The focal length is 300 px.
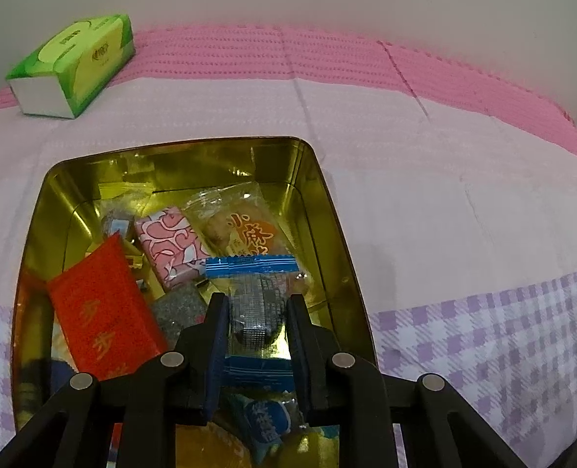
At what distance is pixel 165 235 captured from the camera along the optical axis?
0.529 ft

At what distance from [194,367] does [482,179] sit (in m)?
0.319

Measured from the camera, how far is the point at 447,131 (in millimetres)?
297

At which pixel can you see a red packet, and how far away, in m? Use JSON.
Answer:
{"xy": [103, 309], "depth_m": 0.127}

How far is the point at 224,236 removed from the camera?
0.175m

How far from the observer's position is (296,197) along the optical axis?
20.7cm

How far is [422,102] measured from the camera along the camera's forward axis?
0.317 metres

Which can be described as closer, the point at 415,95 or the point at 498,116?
the point at 415,95

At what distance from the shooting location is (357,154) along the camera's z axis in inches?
9.82

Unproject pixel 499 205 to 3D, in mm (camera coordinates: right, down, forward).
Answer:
(222, -27, 256)

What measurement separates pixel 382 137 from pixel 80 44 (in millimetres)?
316

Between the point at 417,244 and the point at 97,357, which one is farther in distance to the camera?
the point at 417,244

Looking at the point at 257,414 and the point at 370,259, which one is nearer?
the point at 257,414

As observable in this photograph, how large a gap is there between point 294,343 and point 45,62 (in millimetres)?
319

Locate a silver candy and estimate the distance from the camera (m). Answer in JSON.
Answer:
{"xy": [257, 313], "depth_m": 0.115}

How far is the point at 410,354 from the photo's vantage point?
174 millimetres

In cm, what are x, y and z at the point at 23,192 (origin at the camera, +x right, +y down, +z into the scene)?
(-22.5, -3.4, 18.0)

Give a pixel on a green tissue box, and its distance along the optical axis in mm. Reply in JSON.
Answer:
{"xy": [75, 64], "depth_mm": 196}

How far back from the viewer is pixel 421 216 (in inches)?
9.01

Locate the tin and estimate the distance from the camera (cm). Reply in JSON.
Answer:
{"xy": [323, 206], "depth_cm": 17.1}

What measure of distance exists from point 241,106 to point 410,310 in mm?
224
